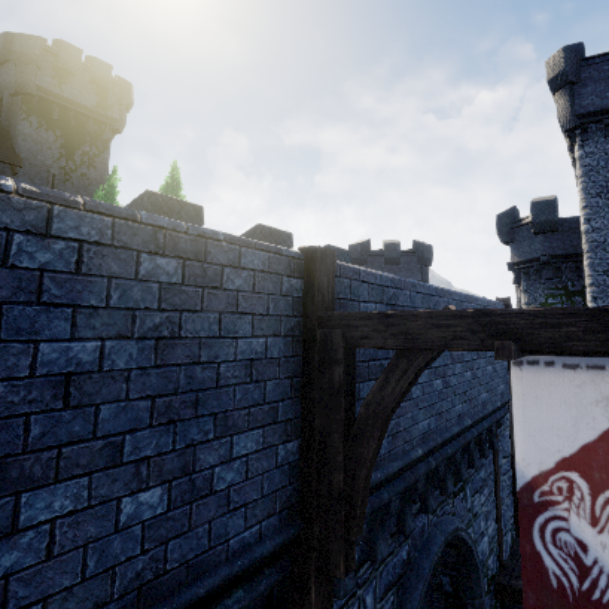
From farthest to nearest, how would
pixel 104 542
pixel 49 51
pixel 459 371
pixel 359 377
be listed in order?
pixel 49 51 > pixel 459 371 > pixel 359 377 > pixel 104 542

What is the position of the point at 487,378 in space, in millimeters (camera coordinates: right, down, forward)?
(4290, 1688, 10938)

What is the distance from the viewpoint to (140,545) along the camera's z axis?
3277 mm

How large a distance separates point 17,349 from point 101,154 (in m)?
35.9

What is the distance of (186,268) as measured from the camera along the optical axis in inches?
140

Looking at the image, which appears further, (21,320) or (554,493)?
(554,493)

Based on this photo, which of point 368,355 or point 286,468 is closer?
point 286,468

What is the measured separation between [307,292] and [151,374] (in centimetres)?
183

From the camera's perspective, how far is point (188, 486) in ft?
11.8

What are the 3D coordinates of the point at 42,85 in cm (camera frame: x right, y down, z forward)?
(-1627, -1387, 3035)

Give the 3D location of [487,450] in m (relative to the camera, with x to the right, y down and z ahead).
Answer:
(4.58, 3.55, 11.85)

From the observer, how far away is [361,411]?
4363mm

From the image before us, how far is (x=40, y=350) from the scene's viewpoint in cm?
275

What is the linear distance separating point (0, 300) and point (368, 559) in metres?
5.99

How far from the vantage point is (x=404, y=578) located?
788 cm

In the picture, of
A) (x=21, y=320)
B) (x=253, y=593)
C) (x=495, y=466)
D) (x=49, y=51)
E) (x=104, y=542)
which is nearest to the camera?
(x=21, y=320)

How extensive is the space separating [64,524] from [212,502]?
3.65 ft

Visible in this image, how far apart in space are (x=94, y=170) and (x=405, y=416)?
3326 centimetres

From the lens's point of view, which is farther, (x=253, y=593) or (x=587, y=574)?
(x=253, y=593)

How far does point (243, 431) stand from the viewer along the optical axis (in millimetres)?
4045

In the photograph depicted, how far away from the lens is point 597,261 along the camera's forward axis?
20.2 meters

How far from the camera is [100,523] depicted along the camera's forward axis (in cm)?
305

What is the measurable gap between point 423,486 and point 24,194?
699 cm
